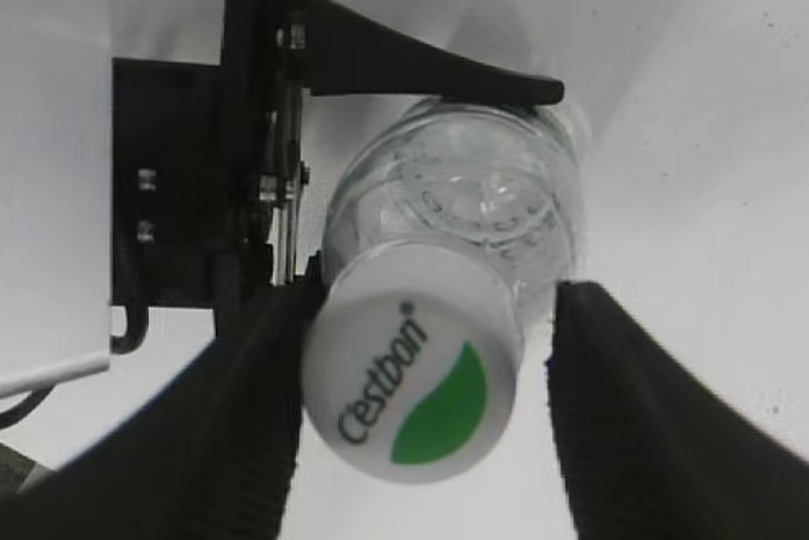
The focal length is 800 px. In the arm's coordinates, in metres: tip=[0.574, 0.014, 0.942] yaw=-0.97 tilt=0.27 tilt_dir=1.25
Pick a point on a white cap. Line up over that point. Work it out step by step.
White cap: pixel (412, 341)
Where the gripper would land: (429, 344)
Offset right in the image ≈ -0.001 m
Offset up in the image ≈ 0.004 m
Image right, in the arm's axes = (cos(yaw), sin(yaw)) = (cos(-0.97), sin(-0.97)) = (0.565, -0.825)
Image up, in the arm's axes = (-sin(yaw), cos(yaw)) = (0.825, 0.565)
Move = offset right × image right + offset up × image up = -0.001 × (0.565, -0.825) + 0.004 × (0.825, 0.565) = (0.003, 0.003) m
Goal = tip + move = (0.574, 0.014) + (0.003, 0.003) = (0.577, 0.017) m
Distance to move = √(0.003² + 0.003²) = 0.004 m
Lined up to begin with (within 0.02 m)? 0.004 < 0.02, so yes
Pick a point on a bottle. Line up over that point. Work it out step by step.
Bottle: pixel (406, 223)
Where the gripper would land: (429, 344)
Offset right in the image ≈ -0.012 m
Offset up in the image ≈ 0.006 m
Image right, in the arm's axes = (cos(yaw), sin(yaw)) = (cos(-0.97), sin(-0.97)) = (0.565, -0.825)
Image up, in the arm's axes = (-sin(yaw), cos(yaw)) = (0.825, 0.565)
Move = offset right × image right + offset up × image up = -0.012 × (0.565, -0.825) + 0.006 × (0.825, 0.565) = (-0.002, 0.013) m
Goal = tip + move = (0.574, 0.014) + (-0.002, 0.013) = (0.572, 0.027) m
Distance to move = √((-0.002)² + 0.013²) = 0.013 m
Lined up to begin with (within 0.02 m)? 0.013 < 0.02, so yes
